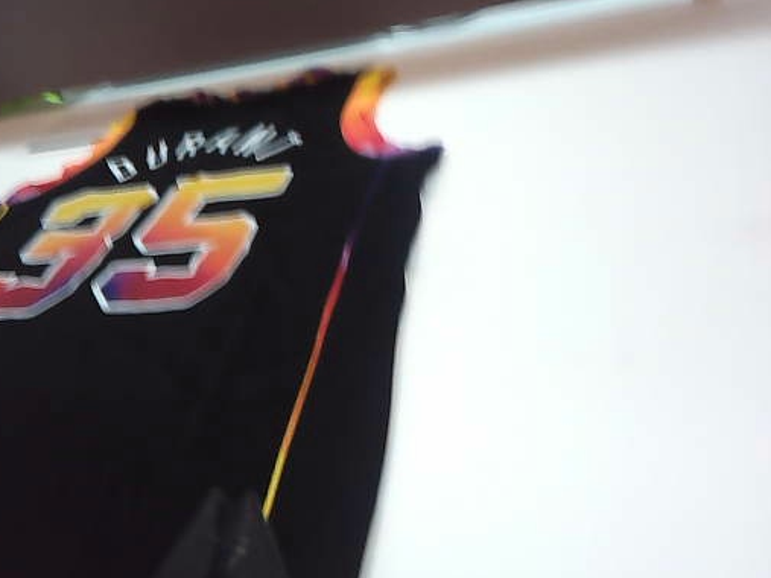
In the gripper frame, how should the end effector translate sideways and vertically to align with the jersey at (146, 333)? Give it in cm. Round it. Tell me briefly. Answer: It's 9 cm left and 17 cm down.
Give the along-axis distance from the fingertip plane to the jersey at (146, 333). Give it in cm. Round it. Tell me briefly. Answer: Approx. 25 cm.
